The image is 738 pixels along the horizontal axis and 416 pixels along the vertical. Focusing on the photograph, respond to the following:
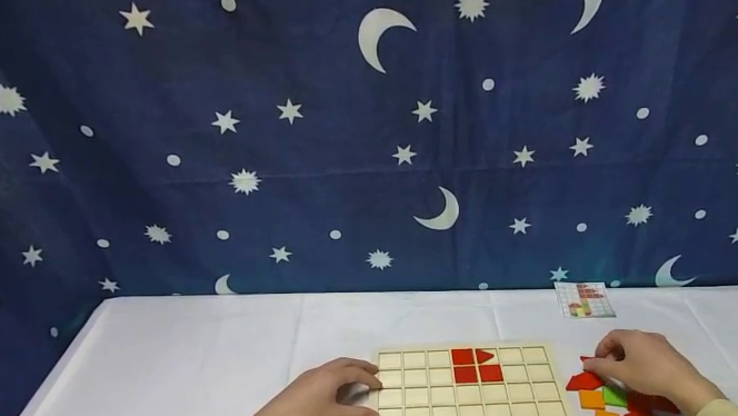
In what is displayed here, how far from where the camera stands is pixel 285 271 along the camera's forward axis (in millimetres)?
723

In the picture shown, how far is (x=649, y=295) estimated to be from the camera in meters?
0.683

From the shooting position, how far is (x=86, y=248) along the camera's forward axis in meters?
0.731

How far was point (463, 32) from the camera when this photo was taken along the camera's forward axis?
592 millimetres

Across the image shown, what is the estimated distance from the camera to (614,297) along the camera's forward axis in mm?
684

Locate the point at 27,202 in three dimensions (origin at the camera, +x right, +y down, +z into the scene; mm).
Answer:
(-394, -2, 662)

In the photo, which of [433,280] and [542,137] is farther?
[433,280]

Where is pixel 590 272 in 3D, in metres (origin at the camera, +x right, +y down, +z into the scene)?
(0.324, 0.103, 0.722)

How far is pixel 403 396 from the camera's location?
558 mm

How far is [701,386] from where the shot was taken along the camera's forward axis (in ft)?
1.415

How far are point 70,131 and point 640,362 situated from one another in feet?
2.184

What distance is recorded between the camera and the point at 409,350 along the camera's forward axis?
61.9 cm

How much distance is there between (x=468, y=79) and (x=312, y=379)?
1.324 feet

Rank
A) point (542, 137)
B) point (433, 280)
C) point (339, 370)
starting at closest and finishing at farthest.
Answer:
1. point (339, 370)
2. point (542, 137)
3. point (433, 280)

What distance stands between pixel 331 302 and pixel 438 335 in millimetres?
166

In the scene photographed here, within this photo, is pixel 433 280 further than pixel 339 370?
Yes

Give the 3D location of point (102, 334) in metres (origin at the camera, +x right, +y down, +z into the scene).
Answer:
(-0.338, 0.182, 0.685)

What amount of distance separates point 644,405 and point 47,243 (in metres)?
0.751

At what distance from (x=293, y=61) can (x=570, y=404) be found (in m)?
0.510

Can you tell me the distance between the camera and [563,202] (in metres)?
0.683

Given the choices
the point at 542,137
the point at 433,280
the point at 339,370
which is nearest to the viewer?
the point at 339,370

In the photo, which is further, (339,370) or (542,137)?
(542,137)

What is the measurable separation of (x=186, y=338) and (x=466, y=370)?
358 mm
